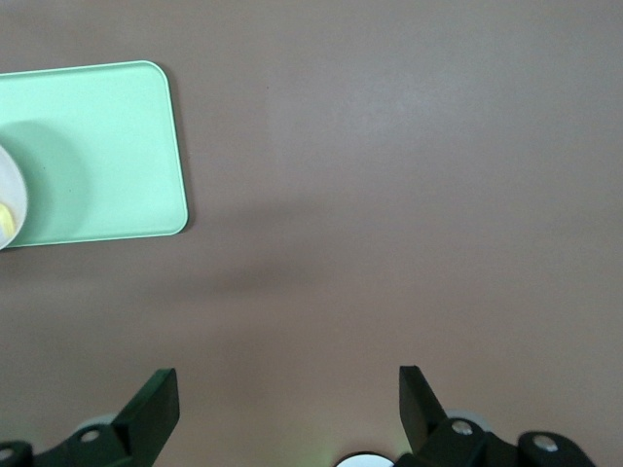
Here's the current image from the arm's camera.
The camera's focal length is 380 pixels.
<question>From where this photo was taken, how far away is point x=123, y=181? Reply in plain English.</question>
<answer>The depth is 599mm.</answer>
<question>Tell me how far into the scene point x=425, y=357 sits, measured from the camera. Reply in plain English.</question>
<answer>Close to 649mm.</answer>
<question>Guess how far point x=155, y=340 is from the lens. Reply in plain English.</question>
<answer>Estimated at 662mm.</answer>
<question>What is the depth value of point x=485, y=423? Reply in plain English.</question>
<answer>674mm from the camera.</answer>
